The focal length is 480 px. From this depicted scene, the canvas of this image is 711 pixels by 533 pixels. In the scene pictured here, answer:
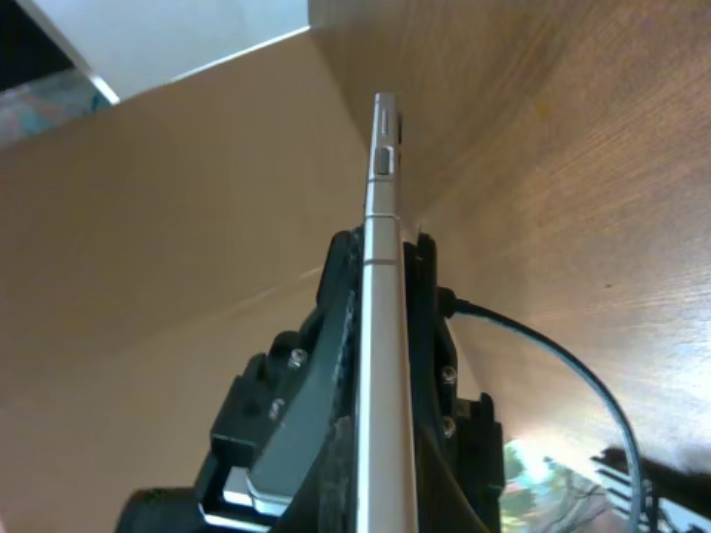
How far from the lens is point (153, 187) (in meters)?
0.859

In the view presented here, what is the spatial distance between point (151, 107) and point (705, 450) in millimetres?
920

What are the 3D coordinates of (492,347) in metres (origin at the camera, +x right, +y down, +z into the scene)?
(0.194, 0.114, 0.667)

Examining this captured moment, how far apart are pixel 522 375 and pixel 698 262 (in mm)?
369

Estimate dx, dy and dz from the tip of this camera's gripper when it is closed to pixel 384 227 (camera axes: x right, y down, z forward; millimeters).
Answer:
(0, -43, 12)

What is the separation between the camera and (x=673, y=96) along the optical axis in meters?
0.230

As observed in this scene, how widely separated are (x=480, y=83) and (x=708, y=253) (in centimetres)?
23.5

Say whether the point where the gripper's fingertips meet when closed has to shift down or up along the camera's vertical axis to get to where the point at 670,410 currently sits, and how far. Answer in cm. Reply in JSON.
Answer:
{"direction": "down", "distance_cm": 7.2}

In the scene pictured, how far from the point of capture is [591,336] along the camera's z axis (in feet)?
1.308

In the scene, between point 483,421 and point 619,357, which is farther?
point 619,357

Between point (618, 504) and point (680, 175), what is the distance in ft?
1.084

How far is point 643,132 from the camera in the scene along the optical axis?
0.257 meters

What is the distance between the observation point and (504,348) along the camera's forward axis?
24.47 inches

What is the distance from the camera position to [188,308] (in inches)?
33.06

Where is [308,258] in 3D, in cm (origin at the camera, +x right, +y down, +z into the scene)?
(-8.0, -1.4, 85.6)

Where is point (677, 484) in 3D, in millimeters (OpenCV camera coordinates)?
(256, 174, 361)

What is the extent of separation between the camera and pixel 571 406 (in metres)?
0.498

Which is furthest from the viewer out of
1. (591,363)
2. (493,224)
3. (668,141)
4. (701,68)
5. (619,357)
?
(493,224)

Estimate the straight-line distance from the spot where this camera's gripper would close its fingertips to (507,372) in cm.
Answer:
60.1

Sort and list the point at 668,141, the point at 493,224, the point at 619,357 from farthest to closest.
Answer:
the point at 493,224 → the point at 619,357 → the point at 668,141

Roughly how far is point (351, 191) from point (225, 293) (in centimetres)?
28.4

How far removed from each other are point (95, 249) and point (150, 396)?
0.265 metres

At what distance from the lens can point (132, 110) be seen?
874 millimetres

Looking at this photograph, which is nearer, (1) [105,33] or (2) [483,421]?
(2) [483,421]

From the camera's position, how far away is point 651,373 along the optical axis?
13.39 inches

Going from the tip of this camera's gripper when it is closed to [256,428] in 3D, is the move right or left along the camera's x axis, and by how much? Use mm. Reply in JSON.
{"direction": "left", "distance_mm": 42}

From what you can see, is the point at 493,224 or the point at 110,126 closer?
the point at 493,224
